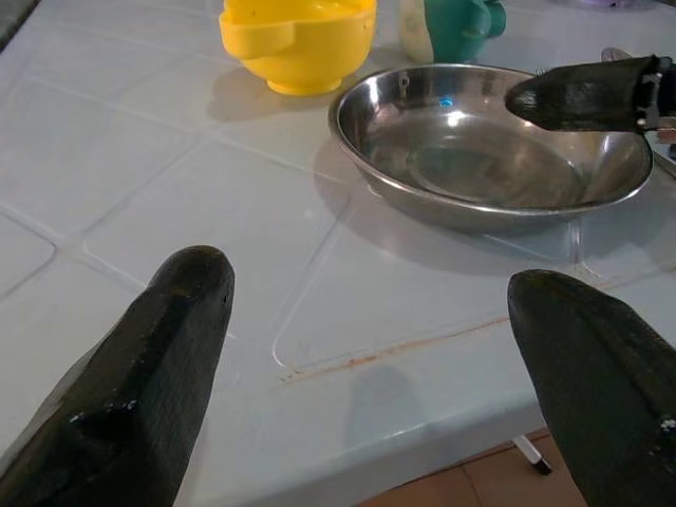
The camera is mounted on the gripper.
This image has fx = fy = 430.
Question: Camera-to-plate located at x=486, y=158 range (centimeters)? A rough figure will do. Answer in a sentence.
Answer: The camera is separated from the plate located at x=486, y=158 by 25 centimeters.

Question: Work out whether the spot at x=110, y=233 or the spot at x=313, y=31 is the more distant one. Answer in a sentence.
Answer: Depth comparison of the spot at x=110, y=233 and the spot at x=313, y=31: the farther is the spot at x=313, y=31.

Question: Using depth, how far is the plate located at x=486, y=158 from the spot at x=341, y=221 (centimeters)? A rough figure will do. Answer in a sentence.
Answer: The straight-line distance between the plate located at x=486, y=158 and the spot at x=341, y=221 is 10 centimeters.

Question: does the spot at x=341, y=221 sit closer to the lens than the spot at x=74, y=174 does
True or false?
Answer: True.

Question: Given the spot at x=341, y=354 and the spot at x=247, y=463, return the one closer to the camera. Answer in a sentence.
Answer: Of the spot at x=247, y=463 and the spot at x=341, y=354, the one nearer the lens is the spot at x=247, y=463.

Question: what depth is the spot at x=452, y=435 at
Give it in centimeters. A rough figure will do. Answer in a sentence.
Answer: The spot at x=452, y=435 has a depth from the camera of 14 centimeters.

